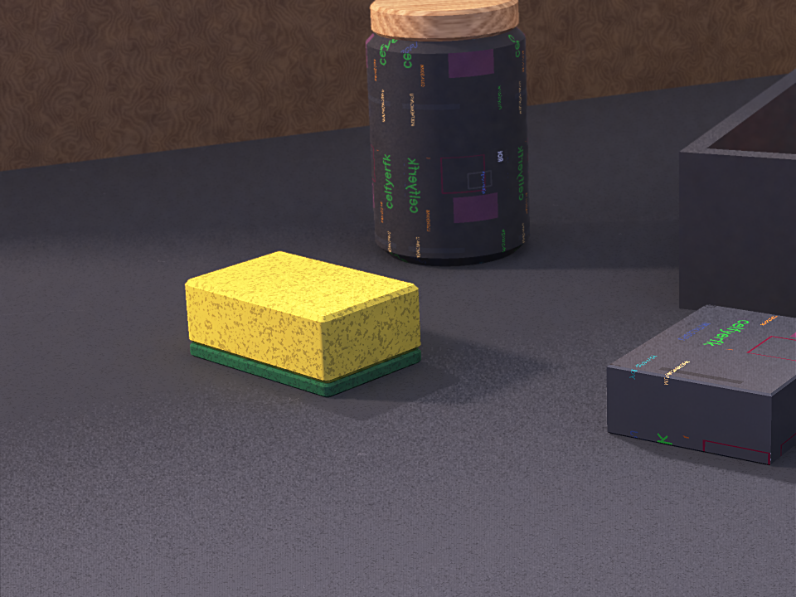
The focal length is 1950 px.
Need depth of the spot at (x=12, y=12) from the camera.
[A] 219.6 centimetres
[B] 120.5 centimetres
[C] 400.5 centimetres
[D] 730.2 centimetres
B

Along the viewing direction, how far away is the jar at (x=448, y=130)?
[A] 96.1 centimetres
[B] 39.9 centimetres
[C] 62.0 centimetres
[D] 149.1 centimetres
A

How far from the camera would you say the box at (x=711, y=385) is?
[A] 73.0 centimetres
[B] 42.3 centimetres
A

